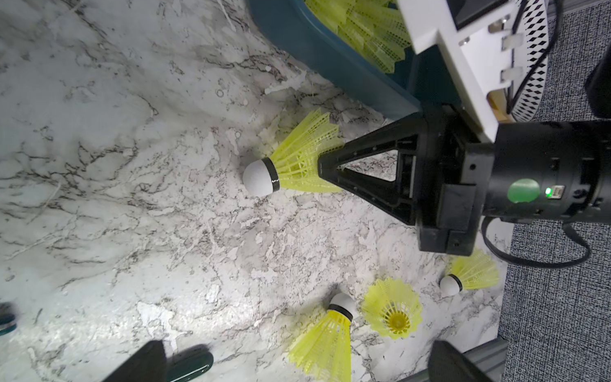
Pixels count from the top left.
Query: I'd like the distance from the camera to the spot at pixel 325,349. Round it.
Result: From the lens, the spot at pixel 325,349 is about 9 inches away.
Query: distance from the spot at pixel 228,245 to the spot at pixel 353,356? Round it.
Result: distance from the spot at pixel 228,245 to the spot at pixel 353,356 is roughly 8 inches
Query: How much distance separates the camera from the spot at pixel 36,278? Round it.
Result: Relative to the camera, the spot at pixel 36,278 sits at a depth of 6 inches.
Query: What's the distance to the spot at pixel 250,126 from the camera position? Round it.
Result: From the viewpoint of this photo, the spot at pixel 250,126 is 9 inches away.
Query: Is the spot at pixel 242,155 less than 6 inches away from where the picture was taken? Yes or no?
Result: No.
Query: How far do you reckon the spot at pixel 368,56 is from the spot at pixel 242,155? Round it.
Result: Between the spot at pixel 368,56 and the spot at pixel 242,155, the distance is 5 inches.
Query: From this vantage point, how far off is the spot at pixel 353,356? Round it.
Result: The range from the camera to the spot at pixel 353,356 is 13 inches.
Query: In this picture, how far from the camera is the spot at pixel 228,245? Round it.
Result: The spot at pixel 228,245 appears at a camera distance of 8 inches.
